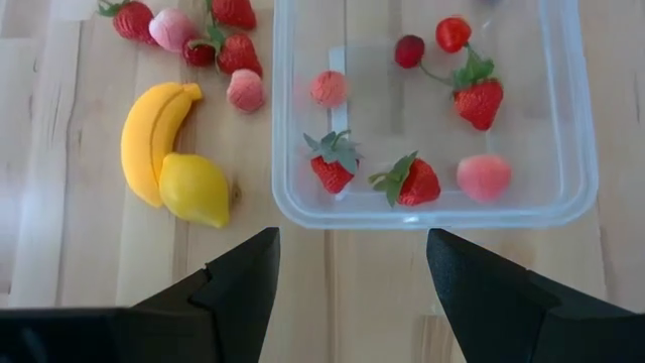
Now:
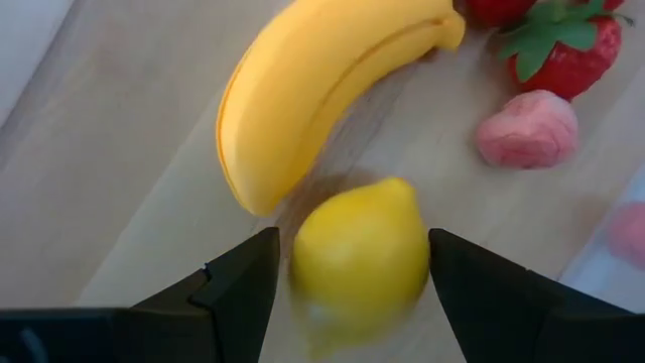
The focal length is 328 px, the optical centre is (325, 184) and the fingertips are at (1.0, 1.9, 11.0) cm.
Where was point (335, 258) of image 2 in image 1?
[173, 196]
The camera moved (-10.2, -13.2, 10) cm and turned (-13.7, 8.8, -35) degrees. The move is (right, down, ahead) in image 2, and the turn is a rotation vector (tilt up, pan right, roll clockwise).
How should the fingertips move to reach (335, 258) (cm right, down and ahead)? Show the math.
Match in image 1: (173, 196)
Lens distortion: small
Without the rotation = (173, 196) rotated by (13.7, -8.8, 35) degrees = (148, -2)
Parallax in y = -2 - 258 = -260 px
Pixels from centre = -2 - 184 = -186 px
Depth = (focal length * move down - pixels from centre * move ahead) / parallax = (328 * (-13.2) - (-186) * 10) / (-260) = (-4329.6 - (-1860)) / (-260) = -2469.6 / (-260) = 9.5 cm
Right of the camera = (x - centre x) * depth / focal length = (335 - 325) * 9.5 / 328 = 0.3 cm
Down from the camera = (y - centre y) * depth / focal length = (258 - 184) * 9.5 / 328 = 2.1 cm
From the fingertips = (right, down, depth) - fingertips = (0.3, 2.1, 9.5) - (1.0, 1.9, 11.0) = (-0.7, 0.2, -1.5) cm
Between the fingers? yes
